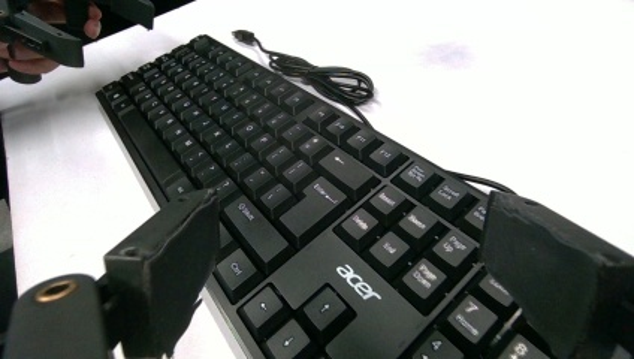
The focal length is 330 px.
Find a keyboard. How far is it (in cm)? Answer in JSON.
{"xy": [350, 278], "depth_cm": 14.3}
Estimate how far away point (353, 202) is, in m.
0.17
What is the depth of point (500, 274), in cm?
8.4
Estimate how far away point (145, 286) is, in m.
0.06
